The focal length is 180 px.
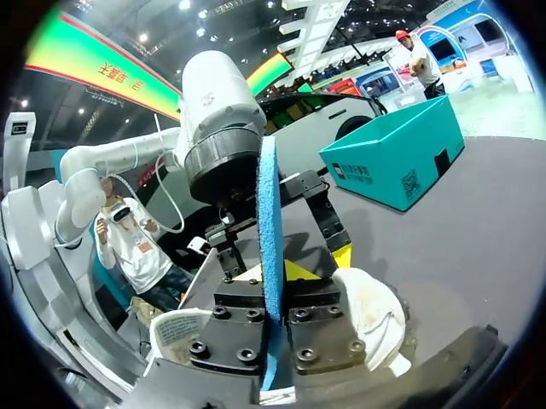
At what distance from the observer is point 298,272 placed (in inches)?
3.81

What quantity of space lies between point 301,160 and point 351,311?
8.285 feet

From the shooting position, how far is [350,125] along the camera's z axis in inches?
95.52

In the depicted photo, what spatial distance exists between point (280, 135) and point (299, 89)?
4616 mm

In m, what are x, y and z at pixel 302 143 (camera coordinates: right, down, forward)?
(0.358, -0.749, 2.467)

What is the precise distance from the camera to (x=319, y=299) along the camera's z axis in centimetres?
7.3

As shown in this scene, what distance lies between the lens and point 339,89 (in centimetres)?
565.9

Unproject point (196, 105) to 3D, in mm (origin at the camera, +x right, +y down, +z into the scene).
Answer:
(-96, -109, 181)

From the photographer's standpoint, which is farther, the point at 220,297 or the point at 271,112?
the point at 271,112

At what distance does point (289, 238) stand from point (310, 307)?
414mm

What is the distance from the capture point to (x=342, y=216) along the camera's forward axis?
1.349ft

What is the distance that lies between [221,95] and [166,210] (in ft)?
9.243

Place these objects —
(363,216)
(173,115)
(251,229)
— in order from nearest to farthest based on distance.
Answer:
(363,216) < (251,229) < (173,115)

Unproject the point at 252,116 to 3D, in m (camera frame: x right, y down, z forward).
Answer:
(-0.027, -0.091, 0.190)

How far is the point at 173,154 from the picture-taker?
556 millimetres

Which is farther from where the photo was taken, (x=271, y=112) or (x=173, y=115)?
(x=173, y=115)

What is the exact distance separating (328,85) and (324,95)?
453.5cm

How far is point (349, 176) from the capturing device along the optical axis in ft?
1.489

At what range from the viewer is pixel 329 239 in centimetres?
15.2

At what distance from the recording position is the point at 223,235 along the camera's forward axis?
0.594ft

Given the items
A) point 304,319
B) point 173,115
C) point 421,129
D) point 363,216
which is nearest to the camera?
point 304,319

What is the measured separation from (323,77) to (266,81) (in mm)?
2313

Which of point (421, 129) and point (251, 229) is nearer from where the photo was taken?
point (421, 129)
